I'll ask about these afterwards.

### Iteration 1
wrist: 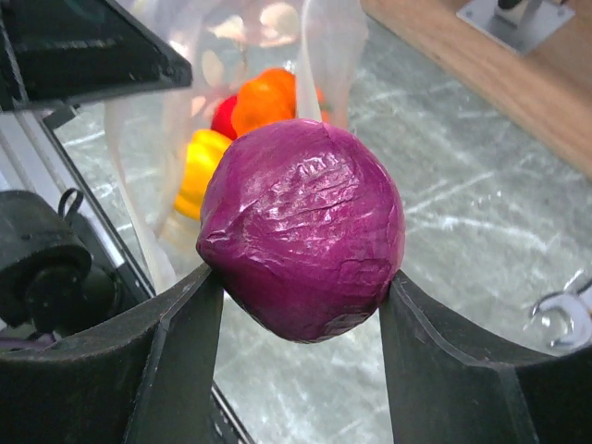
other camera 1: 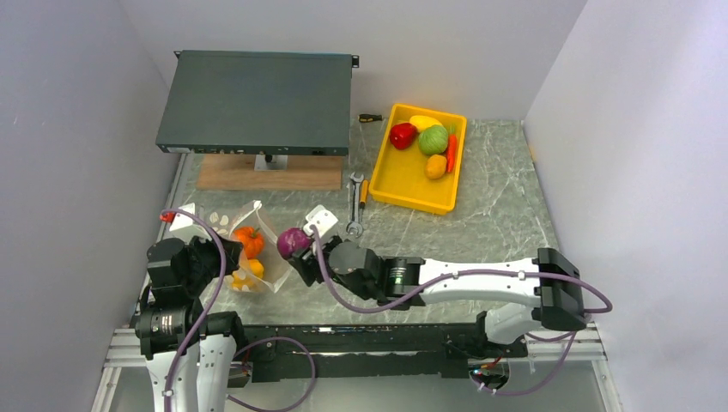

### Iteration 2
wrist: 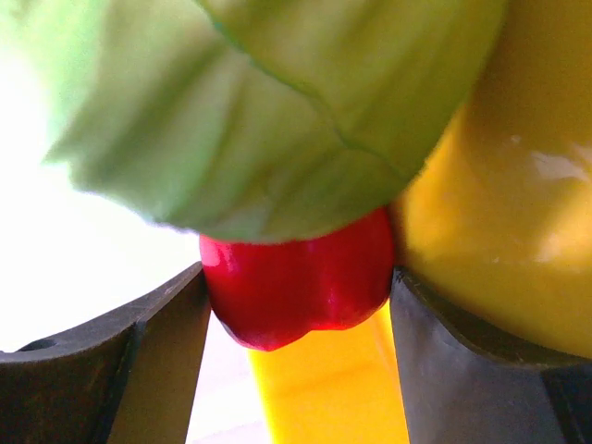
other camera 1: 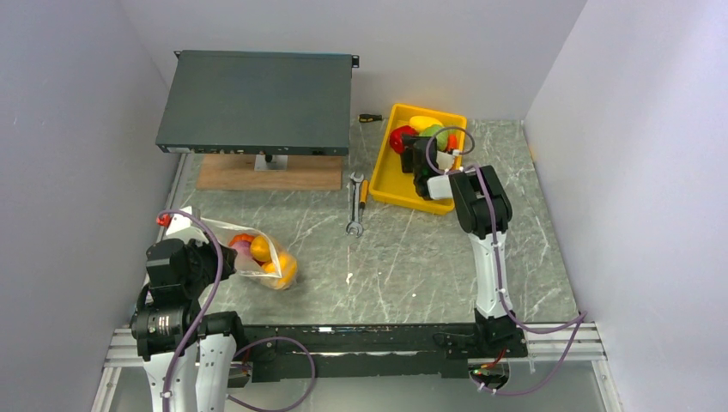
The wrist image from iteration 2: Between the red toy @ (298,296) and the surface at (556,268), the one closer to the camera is the surface at (556,268).
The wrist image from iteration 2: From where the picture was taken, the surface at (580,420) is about 1.1 inches away.
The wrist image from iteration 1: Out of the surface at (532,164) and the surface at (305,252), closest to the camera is the surface at (305,252).
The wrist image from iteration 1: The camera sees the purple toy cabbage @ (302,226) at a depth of 4.4 inches.
